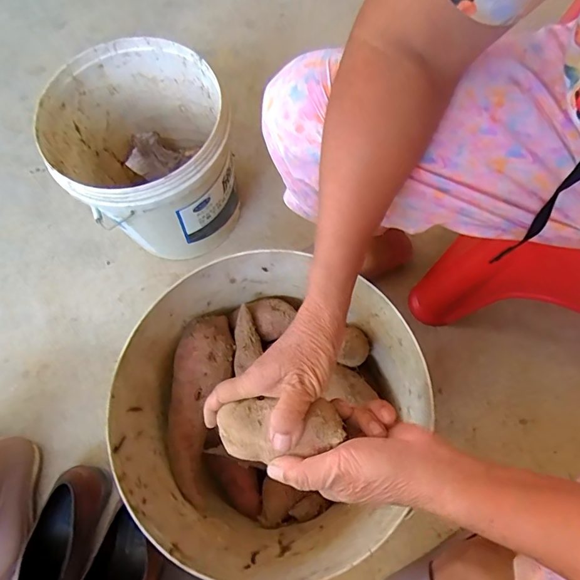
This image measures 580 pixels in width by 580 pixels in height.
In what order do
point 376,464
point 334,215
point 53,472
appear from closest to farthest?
1. point 376,464
2. point 334,215
3. point 53,472

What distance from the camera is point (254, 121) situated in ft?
2.929

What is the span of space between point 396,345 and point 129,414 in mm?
293

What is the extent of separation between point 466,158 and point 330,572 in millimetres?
370

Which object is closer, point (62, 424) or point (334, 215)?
point (334, 215)

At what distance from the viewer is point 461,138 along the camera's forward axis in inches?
13.62

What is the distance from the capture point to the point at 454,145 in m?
0.347

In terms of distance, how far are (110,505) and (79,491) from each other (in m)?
0.053

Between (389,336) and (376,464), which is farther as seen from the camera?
(389,336)

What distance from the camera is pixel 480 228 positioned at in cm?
40.6

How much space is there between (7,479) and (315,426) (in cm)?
51.8

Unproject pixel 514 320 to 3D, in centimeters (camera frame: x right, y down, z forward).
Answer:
(38.7, 5.2, 71.0)

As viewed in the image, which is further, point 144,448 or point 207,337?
point 207,337

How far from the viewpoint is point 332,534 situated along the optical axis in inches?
17.16

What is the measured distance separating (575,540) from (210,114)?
0.719m

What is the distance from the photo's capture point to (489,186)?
0.361m

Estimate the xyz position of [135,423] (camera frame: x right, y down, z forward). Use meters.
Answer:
(-0.166, 0.144, 0.444)

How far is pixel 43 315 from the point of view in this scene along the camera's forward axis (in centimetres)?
73.5

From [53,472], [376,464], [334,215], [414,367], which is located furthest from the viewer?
[53,472]

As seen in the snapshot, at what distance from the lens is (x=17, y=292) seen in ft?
2.466

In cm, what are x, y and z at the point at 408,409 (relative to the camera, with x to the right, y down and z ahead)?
(13.0, 13.2, 45.4)

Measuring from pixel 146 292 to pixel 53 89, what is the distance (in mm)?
352

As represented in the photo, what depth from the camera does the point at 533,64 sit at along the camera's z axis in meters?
0.333
